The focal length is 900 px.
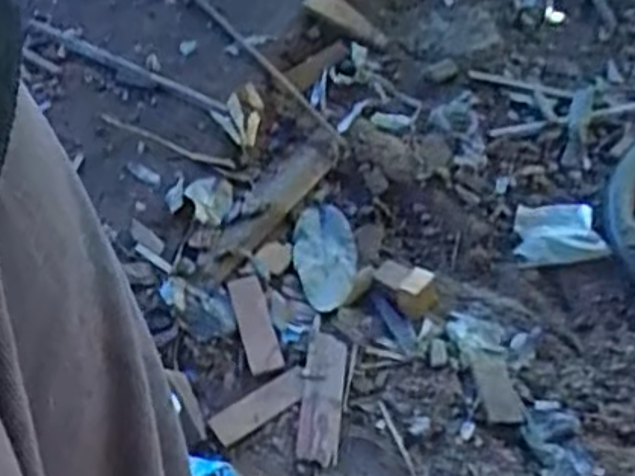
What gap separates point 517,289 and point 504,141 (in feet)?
0.917

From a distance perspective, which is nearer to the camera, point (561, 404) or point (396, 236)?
point (561, 404)

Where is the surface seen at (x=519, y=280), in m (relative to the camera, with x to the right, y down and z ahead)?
(0.287, 0.061, 1.311)

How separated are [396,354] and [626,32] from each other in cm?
79.7

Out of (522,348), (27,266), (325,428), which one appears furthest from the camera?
(522,348)

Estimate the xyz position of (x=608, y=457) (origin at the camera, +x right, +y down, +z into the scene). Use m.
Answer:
(0.357, 0.270, 1.129)

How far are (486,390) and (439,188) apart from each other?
334 millimetres

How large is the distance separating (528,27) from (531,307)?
57.0 centimetres

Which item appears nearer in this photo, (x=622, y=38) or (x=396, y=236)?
(x=396, y=236)

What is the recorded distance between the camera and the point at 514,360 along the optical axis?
1221mm

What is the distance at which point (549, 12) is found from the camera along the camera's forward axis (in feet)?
5.322

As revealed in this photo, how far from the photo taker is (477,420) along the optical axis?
45.19 inches

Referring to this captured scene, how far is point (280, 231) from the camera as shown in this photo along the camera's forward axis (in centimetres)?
130.0

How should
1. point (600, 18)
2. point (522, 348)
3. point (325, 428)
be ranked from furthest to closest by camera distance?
point (600, 18), point (522, 348), point (325, 428)

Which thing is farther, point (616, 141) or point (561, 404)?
point (616, 141)

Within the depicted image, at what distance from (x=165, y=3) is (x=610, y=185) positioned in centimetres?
79.8

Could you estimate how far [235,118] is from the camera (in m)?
1.381

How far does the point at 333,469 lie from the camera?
1102mm

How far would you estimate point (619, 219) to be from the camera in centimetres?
134.9

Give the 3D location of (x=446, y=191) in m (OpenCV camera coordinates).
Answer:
(0.195, -0.071, 1.392)

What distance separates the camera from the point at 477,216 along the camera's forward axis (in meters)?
1.370

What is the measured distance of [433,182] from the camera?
138.1cm

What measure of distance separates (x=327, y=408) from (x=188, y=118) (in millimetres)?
546
